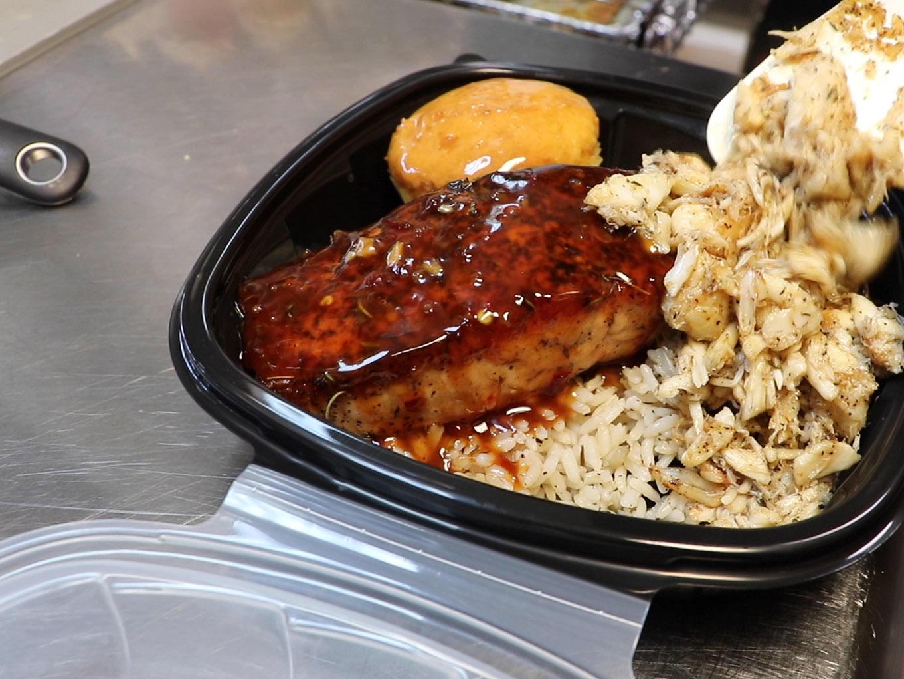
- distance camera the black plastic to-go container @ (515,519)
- roughly 247 mm
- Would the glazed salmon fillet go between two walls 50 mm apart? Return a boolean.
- false
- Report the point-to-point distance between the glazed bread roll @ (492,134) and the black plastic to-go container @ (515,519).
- roughly 167 mm
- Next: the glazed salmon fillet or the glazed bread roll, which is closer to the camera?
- the glazed salmon fillet
